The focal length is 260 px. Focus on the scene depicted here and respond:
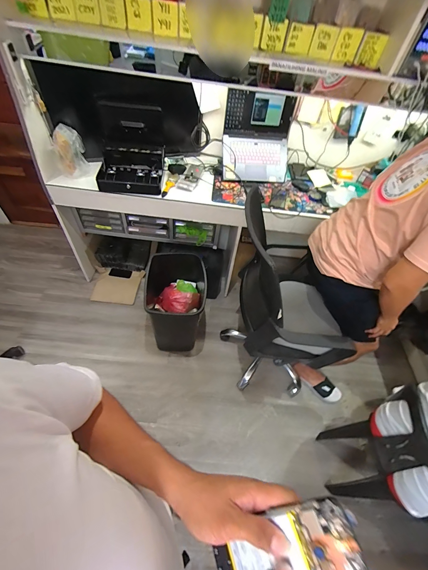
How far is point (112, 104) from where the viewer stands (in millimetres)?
1063

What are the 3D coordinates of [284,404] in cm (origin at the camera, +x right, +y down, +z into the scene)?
(39.9, 67.4, 144.7)

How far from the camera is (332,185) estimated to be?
4.673ft

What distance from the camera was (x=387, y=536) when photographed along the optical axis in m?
1.137

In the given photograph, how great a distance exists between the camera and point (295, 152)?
140.8 cm

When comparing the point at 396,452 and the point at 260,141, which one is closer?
the point at 396,452

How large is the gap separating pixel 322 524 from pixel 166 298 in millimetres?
1270

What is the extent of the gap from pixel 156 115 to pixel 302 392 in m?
1.614

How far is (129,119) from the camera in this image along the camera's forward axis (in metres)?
1.135

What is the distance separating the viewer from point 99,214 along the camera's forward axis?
1379mm

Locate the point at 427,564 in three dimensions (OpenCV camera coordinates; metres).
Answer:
(0.908, 1.191, 1.090)

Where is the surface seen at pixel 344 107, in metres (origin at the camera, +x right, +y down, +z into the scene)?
(0.634, -0.859, 1.240)

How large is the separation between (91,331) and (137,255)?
1.888 ft

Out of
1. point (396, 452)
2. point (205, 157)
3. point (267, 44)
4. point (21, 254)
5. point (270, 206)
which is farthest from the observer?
point (21, 254)

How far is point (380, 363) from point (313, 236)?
1.112 meters

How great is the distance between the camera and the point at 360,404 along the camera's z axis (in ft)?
4.862

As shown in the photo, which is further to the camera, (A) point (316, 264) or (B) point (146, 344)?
(B) point (146, 344)

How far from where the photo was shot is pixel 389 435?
89.6cm

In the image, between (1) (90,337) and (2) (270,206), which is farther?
(1) (90,337)

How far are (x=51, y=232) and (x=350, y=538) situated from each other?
217.7cm

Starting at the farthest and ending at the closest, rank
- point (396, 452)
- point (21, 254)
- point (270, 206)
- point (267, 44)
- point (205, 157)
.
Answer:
point (21, 254)
point (205, 157)
point (270, 206)
point (267, 44)
point (396, 452)

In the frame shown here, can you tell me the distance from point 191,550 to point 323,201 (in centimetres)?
168.3

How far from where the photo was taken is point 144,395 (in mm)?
1396
